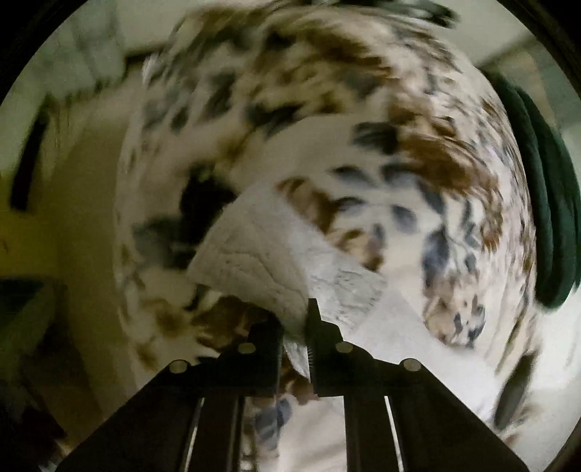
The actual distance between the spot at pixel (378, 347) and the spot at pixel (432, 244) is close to 76mm.
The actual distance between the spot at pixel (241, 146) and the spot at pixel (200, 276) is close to 76mm.
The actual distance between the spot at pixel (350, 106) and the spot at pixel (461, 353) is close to 219mm.
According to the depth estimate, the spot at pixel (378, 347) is 113mm from the camera.
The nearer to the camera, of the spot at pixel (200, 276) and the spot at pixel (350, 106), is the spot at pixel (200, 276).
